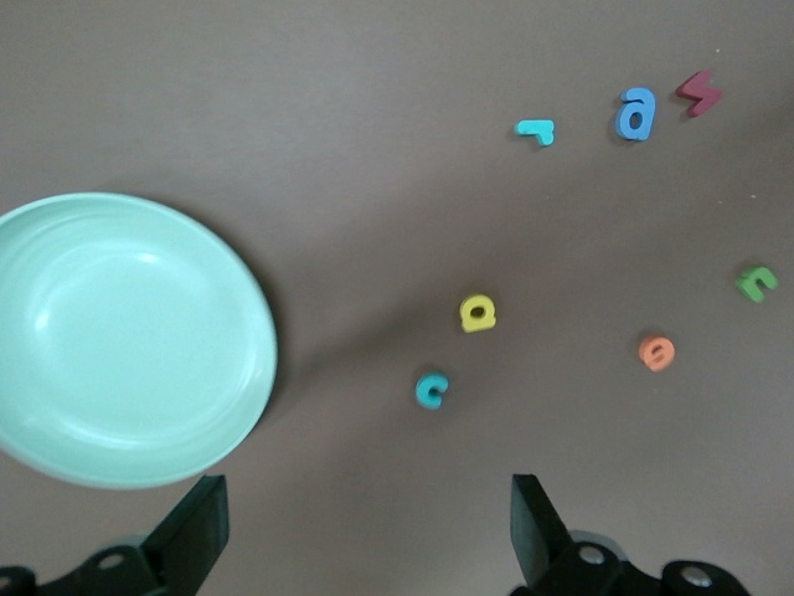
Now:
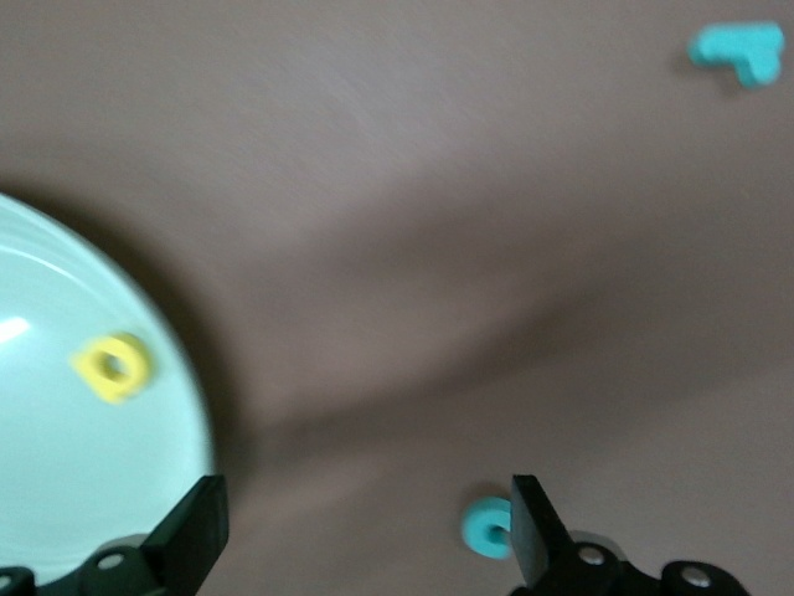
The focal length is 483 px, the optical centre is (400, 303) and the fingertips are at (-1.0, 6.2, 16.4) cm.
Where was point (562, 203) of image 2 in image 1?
[460, 204]
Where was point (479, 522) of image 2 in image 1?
[424, 387]
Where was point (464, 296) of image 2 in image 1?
[414, 261]
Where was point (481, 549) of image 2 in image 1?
[425, 403]
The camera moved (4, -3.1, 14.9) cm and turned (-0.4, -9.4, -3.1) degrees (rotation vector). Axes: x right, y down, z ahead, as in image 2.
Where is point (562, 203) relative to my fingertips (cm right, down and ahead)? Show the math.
In image 1: (460, 204)
Lens distortion: small, but the point shifts too little to triangulate reliably
Estimated depth ≈ 17.3 cm
Right of the camera = (x − centre x) × depth / focal length = (562 − 400) × 17.3 / 483 = 5.8 cm
Down from the camera = (y − centre y) × depth / focal length = (203 − 303) × 17.3 / 483 = -3.6 cm
Offset = (right, down, depth) − fingertips = (5.8, -3.6, 17.3) − (-1.0, 6.2, 16.4) = (6.8, -9.8, 0.9) cm
Would closing now pinch that exact spot? no
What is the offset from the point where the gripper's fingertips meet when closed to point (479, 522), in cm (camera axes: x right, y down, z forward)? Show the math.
In image 1: (424, 387)
Lens distortion: small
Corrected for the turn = (424, 387) rotated by (0.4, 9.4, 3.1) degrees = (500, 389)
Disparity in y = 389 − 522 = -133 px
Pixels from centre = 389 − 303 = 86 px
Depth = (focal length × move down − pixels from centre × move ahead) / disparity = (483 × (-3.1) − 86 × 14.9) / (-133) = (-1497.3 − 1281.4) / (-133) = -2778.7 / (-133) = 20.9 cm
Right of the camera = (x − centre x) × depth / focal length = (479 − 400) × 20.9 / 483 = 3.4 cm
Down from the camera = (y − centre y) × depth / focal length = (522 − 303) × 20.9 / 483 = 9.5 cm
Offset = (right, down, depth) − fingertips = (3.4, 9.5, 20.9) − (-1.0, 6.2, 16.4) = (4.4, 3.3, 4.5) cm
Would closing now pinch that exact spot? no
